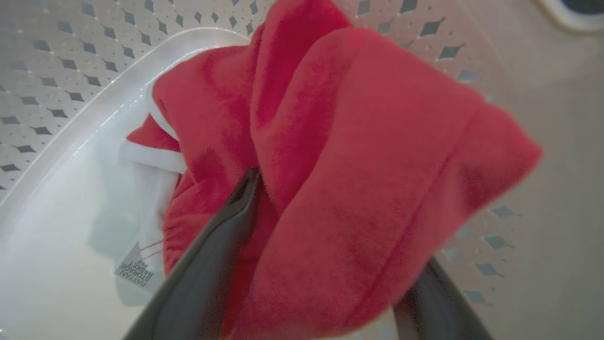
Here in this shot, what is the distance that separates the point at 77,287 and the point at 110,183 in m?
0.070

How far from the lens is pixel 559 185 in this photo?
0.089 m

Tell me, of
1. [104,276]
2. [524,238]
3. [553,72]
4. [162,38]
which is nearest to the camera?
[553,72]

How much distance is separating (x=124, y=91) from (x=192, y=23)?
0.188 feet

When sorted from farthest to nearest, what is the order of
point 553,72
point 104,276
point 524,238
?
point 104,276, point 524,238, point 553,72

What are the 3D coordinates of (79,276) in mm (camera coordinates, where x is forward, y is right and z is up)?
(140, -144, -74)

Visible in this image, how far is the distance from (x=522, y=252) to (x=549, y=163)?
4.0cm

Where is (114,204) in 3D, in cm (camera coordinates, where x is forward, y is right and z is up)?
(14.8, -12.4, -2.8)

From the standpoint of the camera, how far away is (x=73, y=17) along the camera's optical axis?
0.282 feet

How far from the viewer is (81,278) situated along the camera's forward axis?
0.462ft

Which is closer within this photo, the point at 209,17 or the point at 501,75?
the point at 501,75

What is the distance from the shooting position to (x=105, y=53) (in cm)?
10.8

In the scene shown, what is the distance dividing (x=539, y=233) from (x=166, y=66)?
0.213m

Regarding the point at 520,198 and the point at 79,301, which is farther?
the point at 79,301

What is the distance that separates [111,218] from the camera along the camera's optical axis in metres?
0.147

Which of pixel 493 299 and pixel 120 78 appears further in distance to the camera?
pixel 120 78

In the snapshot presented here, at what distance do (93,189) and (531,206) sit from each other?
0.777 feet

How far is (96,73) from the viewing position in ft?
0.366

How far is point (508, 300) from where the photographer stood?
0.094 metres

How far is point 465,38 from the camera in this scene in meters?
0.087

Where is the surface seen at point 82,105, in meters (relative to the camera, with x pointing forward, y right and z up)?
(0.116, -0.116, 0.030)

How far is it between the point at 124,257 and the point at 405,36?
208 mm

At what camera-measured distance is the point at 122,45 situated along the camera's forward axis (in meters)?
0.112
